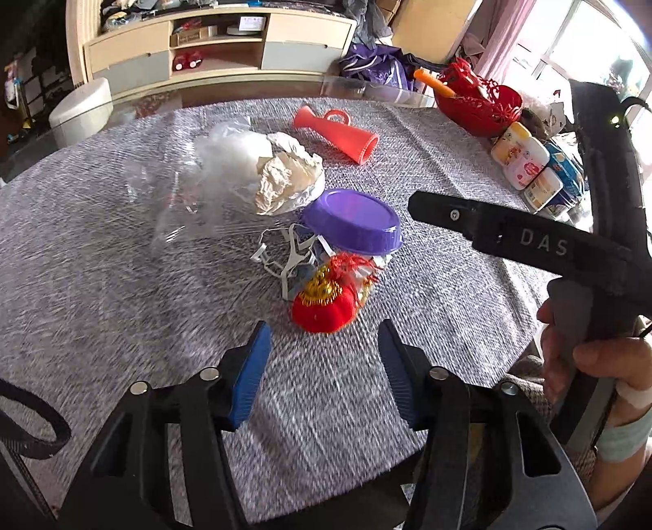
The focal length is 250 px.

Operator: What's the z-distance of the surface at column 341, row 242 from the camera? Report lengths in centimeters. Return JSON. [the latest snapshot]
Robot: {"estimate_cm": 15.7}
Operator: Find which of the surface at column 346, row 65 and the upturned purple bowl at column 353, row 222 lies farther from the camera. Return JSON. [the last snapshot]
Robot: {"estimate": "surface at column 346, row 65"}
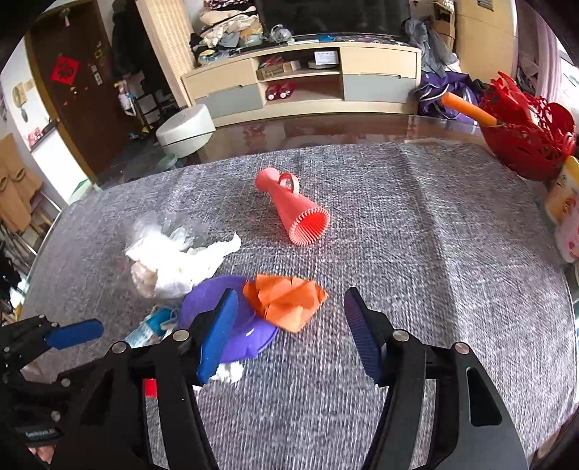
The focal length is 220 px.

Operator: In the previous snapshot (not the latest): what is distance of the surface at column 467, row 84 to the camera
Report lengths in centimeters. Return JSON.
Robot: {"estimate_cm": 35.8}
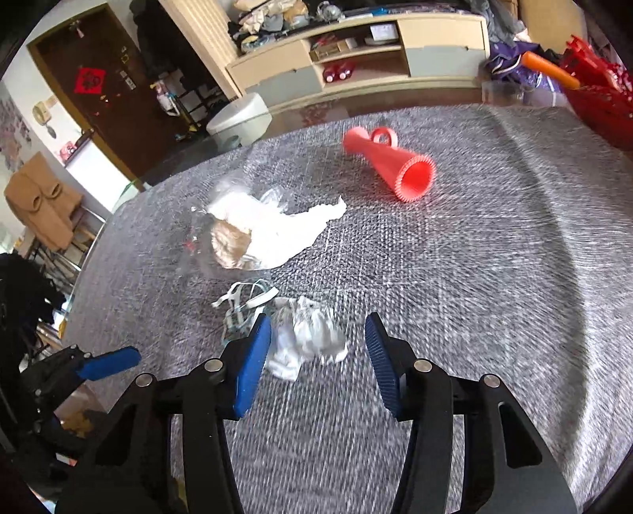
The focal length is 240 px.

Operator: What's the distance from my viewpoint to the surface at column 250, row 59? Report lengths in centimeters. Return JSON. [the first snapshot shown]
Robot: {"estimate_cm": 105.1}
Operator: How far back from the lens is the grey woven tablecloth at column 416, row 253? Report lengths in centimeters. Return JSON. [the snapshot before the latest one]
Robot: {"estimate_cm": 16.8}
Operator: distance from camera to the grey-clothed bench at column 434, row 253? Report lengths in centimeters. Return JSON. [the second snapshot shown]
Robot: {"estimate_cm": 16.2}
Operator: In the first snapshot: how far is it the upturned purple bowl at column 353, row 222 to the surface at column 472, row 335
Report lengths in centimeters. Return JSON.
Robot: {"estimate_cm": 13.8}
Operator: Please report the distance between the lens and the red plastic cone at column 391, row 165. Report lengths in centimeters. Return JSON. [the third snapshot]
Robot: {"estimate_cm": 15.8}
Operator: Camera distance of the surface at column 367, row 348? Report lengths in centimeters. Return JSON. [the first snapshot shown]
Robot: {"estimate_cm": 15.6}
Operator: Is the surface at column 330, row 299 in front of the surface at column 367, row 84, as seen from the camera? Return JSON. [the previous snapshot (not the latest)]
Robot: {"estimate": true}
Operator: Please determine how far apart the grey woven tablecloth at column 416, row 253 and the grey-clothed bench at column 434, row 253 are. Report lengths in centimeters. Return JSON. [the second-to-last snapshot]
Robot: {"estimate_cm": 1.8}
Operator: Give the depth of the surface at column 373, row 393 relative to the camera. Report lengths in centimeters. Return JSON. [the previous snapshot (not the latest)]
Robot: {"estimate_cm": 11.2}
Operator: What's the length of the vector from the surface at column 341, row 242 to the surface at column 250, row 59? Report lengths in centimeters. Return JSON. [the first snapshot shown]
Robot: {"estimate_cm": 153.8}
